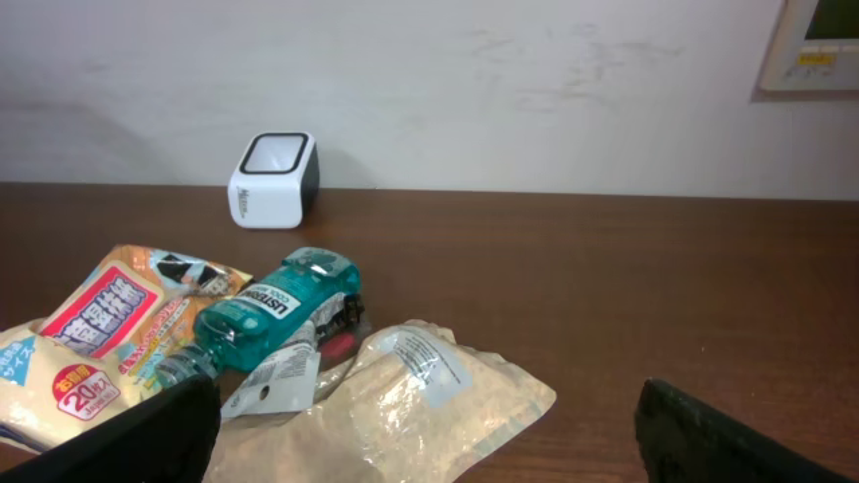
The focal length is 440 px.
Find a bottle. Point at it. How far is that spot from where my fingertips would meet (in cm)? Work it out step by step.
Where the fingertips would meet: pixel (424, 399), depth: about 9.5 cm
Bottle: pixel (246, 324), depth: about 32.3 cm
Ahead = object depth - fingertip depth = 32.3 - 9.5 = 22.8 cm
Right of the fingertips: about -13.3 cm
Down from the fingertips: about 2.8 cm
Straight-line distance = sqrt(ahead^2 + right^2 + down^2) = sqrt(22.8^2 + (-13.3)^2 + 2.8^2) = 26.5 cm
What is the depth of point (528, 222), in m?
0.540
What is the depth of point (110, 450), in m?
0.064
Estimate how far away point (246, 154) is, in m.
0.553
